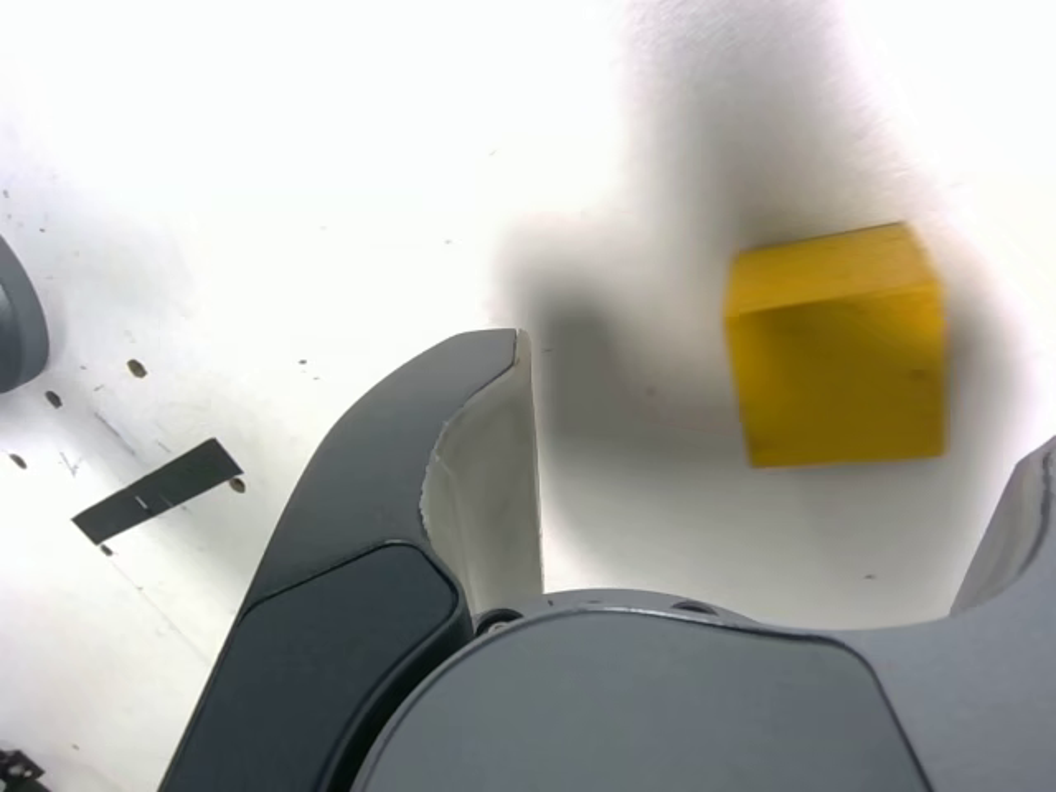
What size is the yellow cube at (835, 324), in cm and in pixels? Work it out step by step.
Real size ≈ 5.4 cm
Edges: (827, 236), (848, 463)
Size in the image = √((848 - 827)² + (463 - 236)²) = 228 px
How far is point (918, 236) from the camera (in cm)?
15.1
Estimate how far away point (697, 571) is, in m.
0.226
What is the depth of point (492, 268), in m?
0.191
